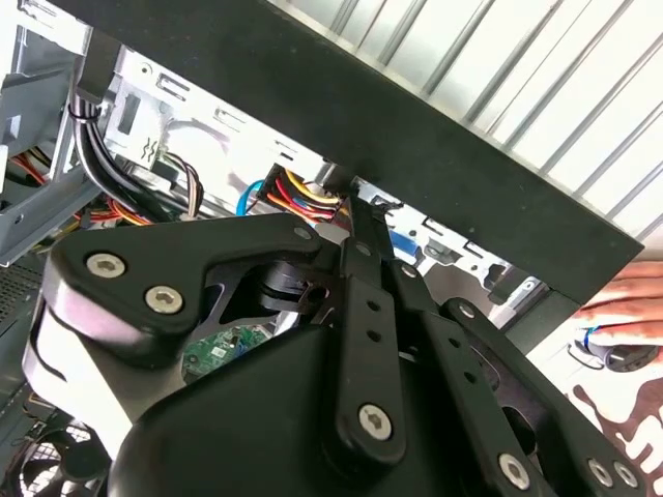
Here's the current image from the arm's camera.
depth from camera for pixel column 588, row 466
0.079 m
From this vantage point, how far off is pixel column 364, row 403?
0.066 m
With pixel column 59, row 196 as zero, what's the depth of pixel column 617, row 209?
0.106 m
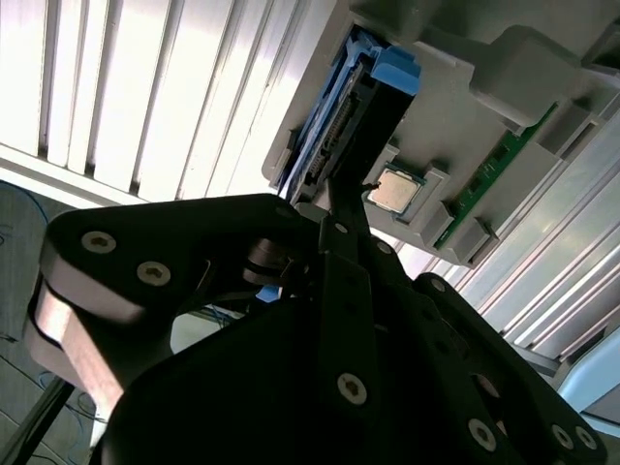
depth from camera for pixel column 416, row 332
0.085 m
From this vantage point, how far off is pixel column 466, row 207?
0.297 m
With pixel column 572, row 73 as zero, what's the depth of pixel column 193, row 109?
0.159 m
